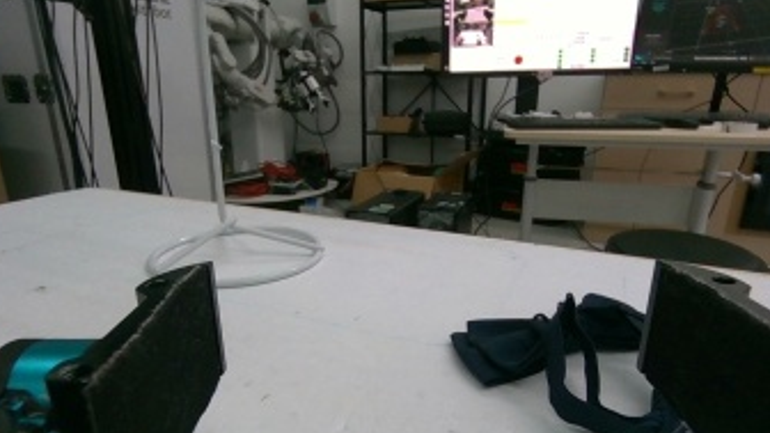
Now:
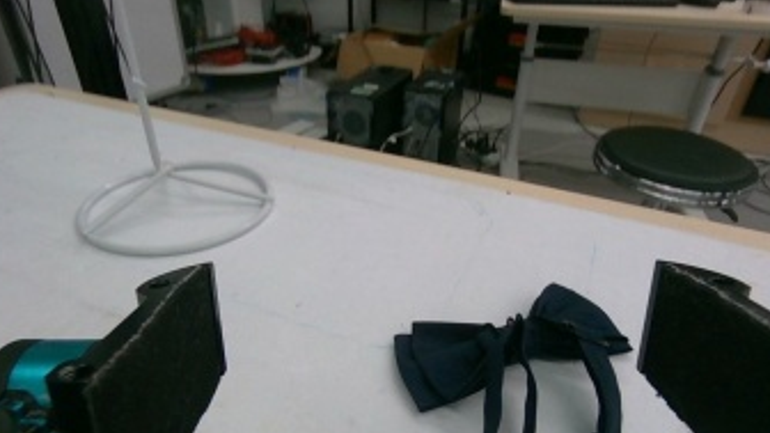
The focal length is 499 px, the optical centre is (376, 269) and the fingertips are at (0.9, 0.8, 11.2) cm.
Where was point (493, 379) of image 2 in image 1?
[553, 347]
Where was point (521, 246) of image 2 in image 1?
[556, 277]
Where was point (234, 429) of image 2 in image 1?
[311, 401]
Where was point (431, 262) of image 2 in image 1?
[476, 288]
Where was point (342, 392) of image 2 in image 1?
[408, 375]
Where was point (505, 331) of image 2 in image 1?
[557, 314]
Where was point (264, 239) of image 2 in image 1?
[319, 276]
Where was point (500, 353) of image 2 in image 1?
[557, 327]
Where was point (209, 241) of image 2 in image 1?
[268, 277]
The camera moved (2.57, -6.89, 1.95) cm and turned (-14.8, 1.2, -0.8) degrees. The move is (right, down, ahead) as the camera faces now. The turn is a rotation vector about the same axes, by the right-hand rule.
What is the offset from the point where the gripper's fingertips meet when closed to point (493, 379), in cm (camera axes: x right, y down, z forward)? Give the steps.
Same point in image 1: (553, 347)
Lens distortion: small
Corrected for the turn = (553, 347) rotated by (14.8, -1.2, 0.8) degrees = (540, 220)
Disparity in y = 220 - 379 = -159 px
Pixels from centre = 220 - 269 = -49 px
Depth = (focal length × move down - pixels from centre × move ahead) / disparity = (499 × (-6.89) - (-49) × 1.95) / (-159) = (-3438.11 - (-95.55)) / (-159) = -3342.56 / (-159) = 21.0 cm
Right of the camera = (x - centre x) × depth / focal length = (493 - 376) × 21.0 / 499 = 4.9 cm
Down from the camera = (y - centre y) × depth / focal length = (379 - 269) × 21.0 / 499 = 4.6 cm
Offset = (right, down, depth) - fingertips = (4.9, 4.6, 21.0) - (0.9, 0.8, 11.2) = (4.0, 3.8, 9.8) cm
Between the fingers? no
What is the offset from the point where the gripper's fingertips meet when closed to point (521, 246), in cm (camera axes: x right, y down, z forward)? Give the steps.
Same point in image 1: (556, 277)
Lens distortion: small
Corrected for the turn = (556, 277) rotated by (14.8, -1.2, 0.8) degrees = (550, 149)
Disparity in y = 149 - 246 = -97 px
Pixels from centre = 149 - 269 = -120 px
Depth = (focal length × move down - pixels from centre × move ahead) / disparity = (499 × (-6.89) - (-120) × 1.95) / (-97) = (-3438.11 - (-234)) / (-97) = -3204.11 / (-97) = 33.0 cm
Right of the camera = (x - centre x) × depth / focal length = (521 - 376) × 33.0 / 499 = 9.6 cm
Down from the camera = (y - centre y) × depth / focal length = (246 - 269) × 33.0 / 499 = -1.5 cm
Offset = (right, down, depth) - fingertips = (9.6, -1.5, 33.0) - (0.9, 0.8, 11.2) = (8.7, -2.3, 21.8) cm
Between the fingers? no
